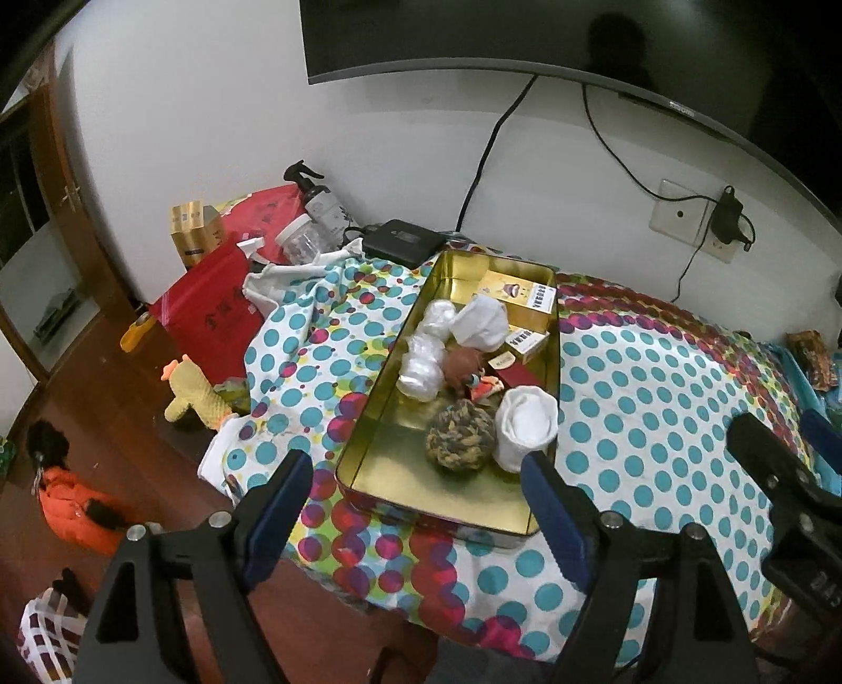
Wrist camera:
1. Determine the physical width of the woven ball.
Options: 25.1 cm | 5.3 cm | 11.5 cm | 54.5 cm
5.3 cm
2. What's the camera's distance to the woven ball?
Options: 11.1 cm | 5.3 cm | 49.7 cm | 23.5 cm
23.5 cm
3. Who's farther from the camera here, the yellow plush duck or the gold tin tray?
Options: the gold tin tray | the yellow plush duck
the yellow plush duck
